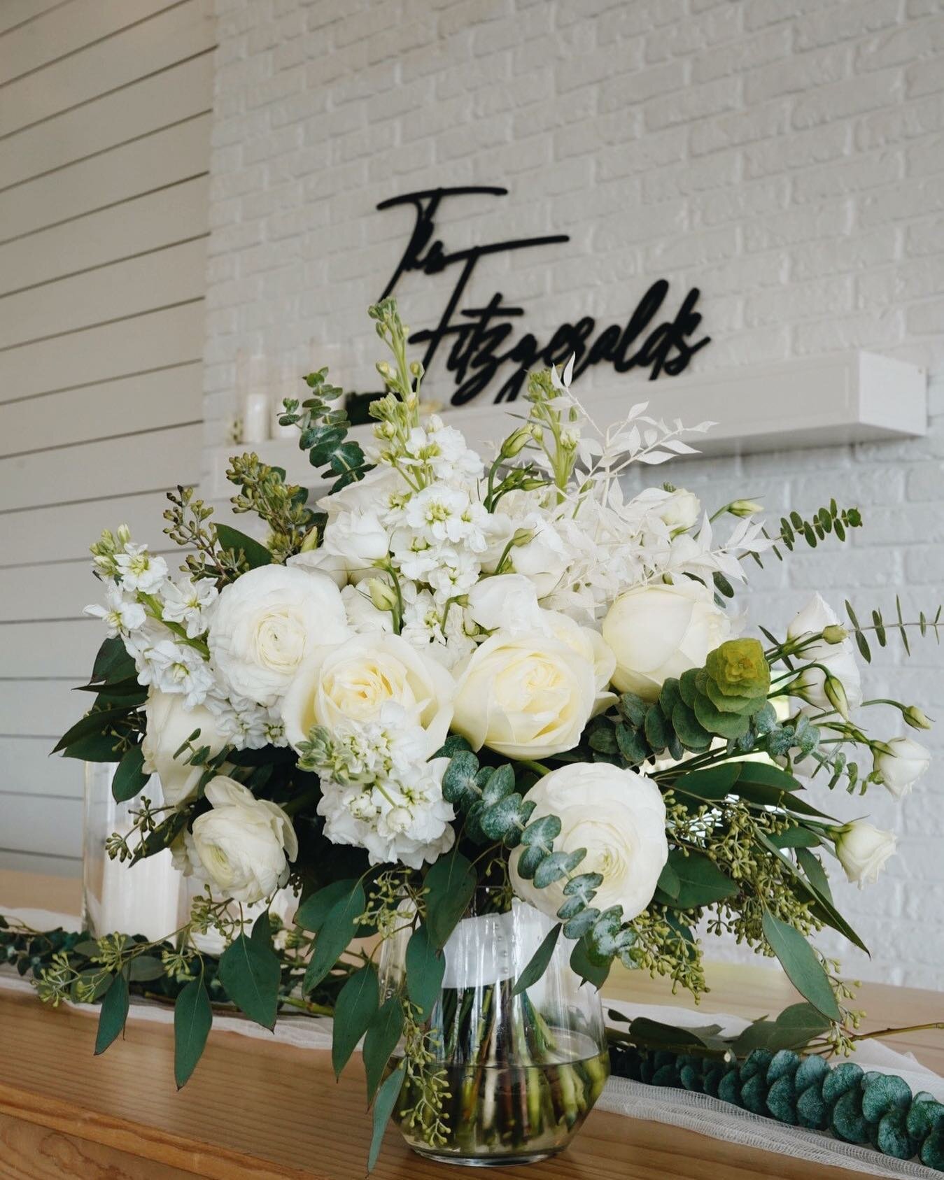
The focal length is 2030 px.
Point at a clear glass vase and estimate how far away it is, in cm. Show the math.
Position in the image: (502, 1042)
Edges: (502, 891), (502, 1162)
Size in pixels = 1162 - 891 = 271 px
Real size ~ 15.4 cm
Distance from the camera = focal length * real size / size in pixels = 2030 * 15.4 / 271 = 115.4 cm
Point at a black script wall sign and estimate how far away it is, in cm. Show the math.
Position in the image: (496, 317)
Edges: (395, 273), (687, 365)
Size in pixels = sqrt((687 - 395)**2 + (365 - 273)**2) = 306 px
Real size ~ 53.1 cm
Distance from the camera = focal length * real size / size in pixels = 2030 * 53.1 / 306 = 352.3 cm
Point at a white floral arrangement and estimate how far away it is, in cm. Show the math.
Position in the image: (483, 707)
Edges: (99, 659), (925, 766)
Size in pixels = sqrt((925 - 99)**2 + (766 - 659)**2) = 833 px
Real size ~ 46.6 cm
Distance from the camera = focal length * real size / size in pixels = 2030 * 46.6 / 833 = 113.6 cm
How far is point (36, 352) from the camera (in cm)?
496.2
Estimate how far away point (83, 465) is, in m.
4.737
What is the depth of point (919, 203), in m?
2.905
